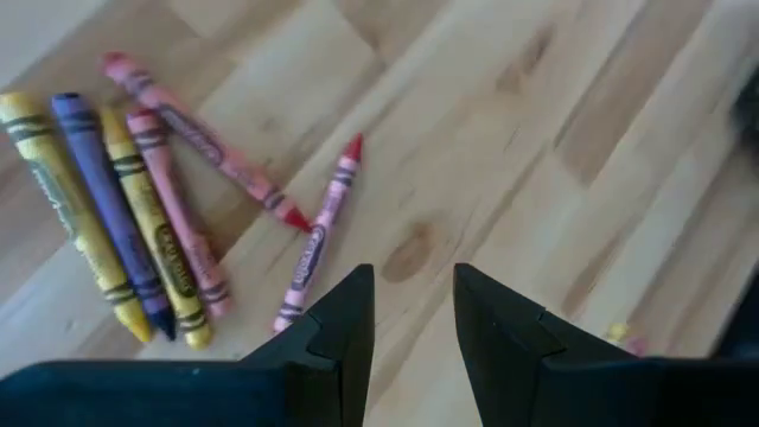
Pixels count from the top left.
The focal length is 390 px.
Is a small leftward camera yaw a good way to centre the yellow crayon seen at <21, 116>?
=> yes
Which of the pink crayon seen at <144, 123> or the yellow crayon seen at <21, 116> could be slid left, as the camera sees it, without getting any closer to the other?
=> the yellow crayon
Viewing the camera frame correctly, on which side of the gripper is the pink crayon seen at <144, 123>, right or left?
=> left
